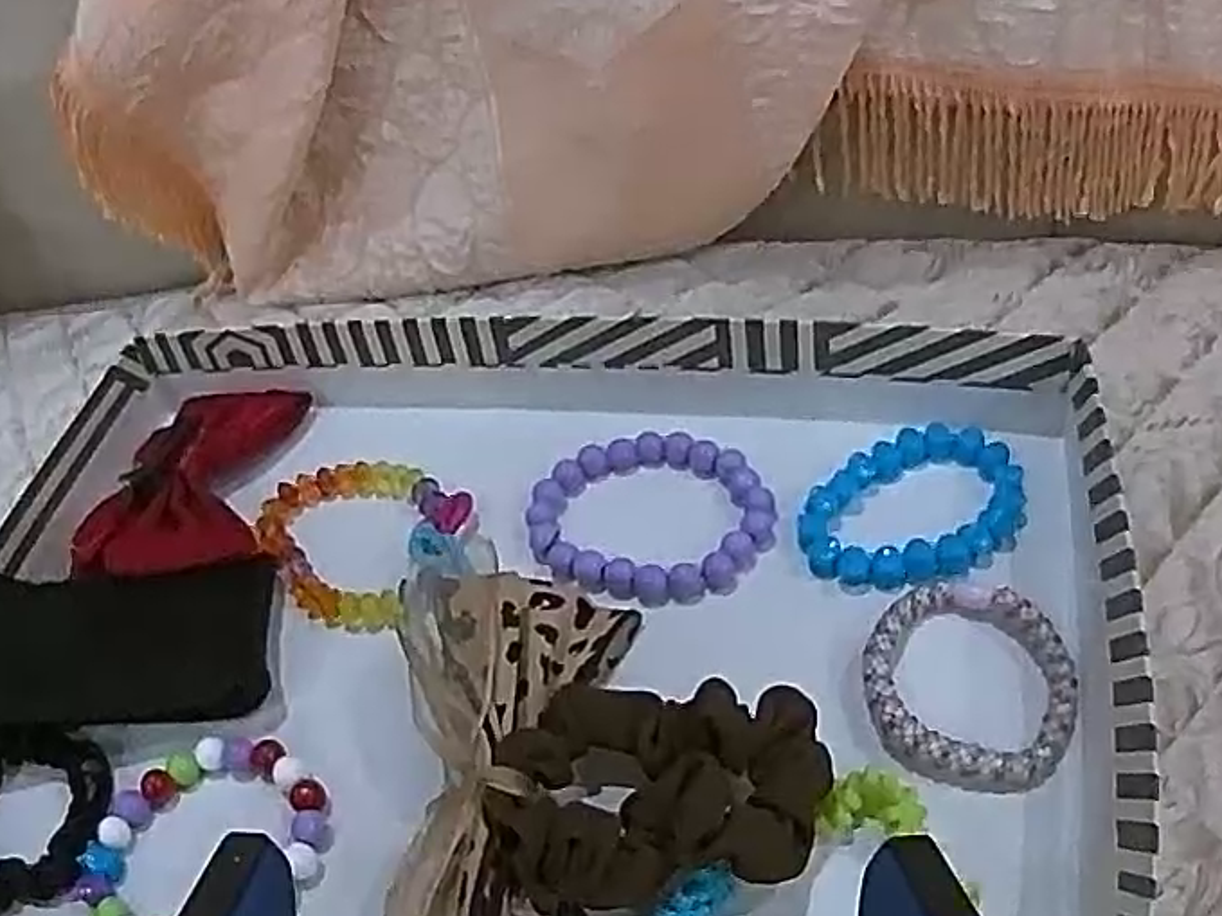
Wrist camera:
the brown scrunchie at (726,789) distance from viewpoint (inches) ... 9.3
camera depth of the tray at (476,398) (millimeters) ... 371
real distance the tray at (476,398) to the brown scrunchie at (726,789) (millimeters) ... 183
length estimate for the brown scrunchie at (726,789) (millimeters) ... 77
